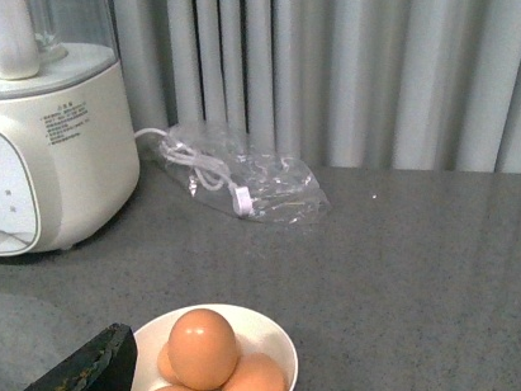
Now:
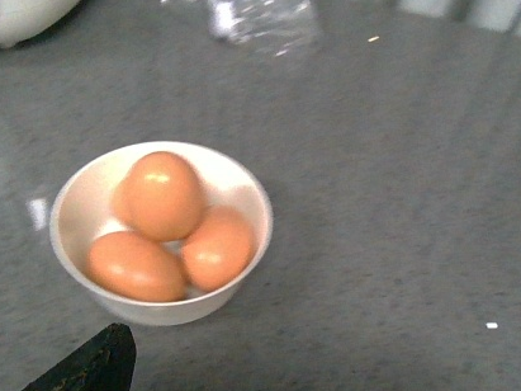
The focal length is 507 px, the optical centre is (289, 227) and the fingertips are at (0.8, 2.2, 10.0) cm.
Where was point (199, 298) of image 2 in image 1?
out of view
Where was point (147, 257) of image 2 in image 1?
out of view
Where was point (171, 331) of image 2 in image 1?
out of view
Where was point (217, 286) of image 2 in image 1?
out of view
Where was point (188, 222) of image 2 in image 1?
[225, 371]
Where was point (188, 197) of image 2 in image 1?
[223, 347]
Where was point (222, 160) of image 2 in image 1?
[251, 313]
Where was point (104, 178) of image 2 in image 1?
[150, 341]
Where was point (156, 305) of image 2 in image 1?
out of view
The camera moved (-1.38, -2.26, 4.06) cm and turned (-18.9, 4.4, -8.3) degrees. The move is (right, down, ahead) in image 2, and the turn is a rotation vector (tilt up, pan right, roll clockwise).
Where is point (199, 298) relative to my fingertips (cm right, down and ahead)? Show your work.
Match in image 1: out of view, so can't triangulate
Depth by eye ≈ 25.5 cm
Right of the camera = (x - centre x) × depth / focal length = (199 - 289) × 25.5 / 507 = -4.5 cm
Down from the camera = (y - centre y) × depth / focal length = (298 - 227) × 25.5 / 507 = 3.6 cm
Offset = (right, down, depth) - fingertips = (-4.5, 3.6, 25.5) - (0.8, 2.2, 10.0) = (-5.3, 1.4, 15.5) cm
Would the fingertips close on that exact spot? no
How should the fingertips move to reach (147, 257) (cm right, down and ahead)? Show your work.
Match in image 1: out of view, so can't triangulate
Depth by eye ≈ 27.2 cm
Right of the camera = (x - centre x) × depth / focal length = (147 - 289) × 27.2 / 507 = -7.6 cm
Down from the camera = (y - centre y) × depth / focal length = (257 - 227) × 27.2 / 507 = 1.6 cm
Offset = (right, down, depth) - fingertips = (-7.6, 1.6, 27.2) - (0.8, 2.2, 10.0) = (-8.4, -0.6, 17.2) cm
Would the fingertips close on that exact spot? no
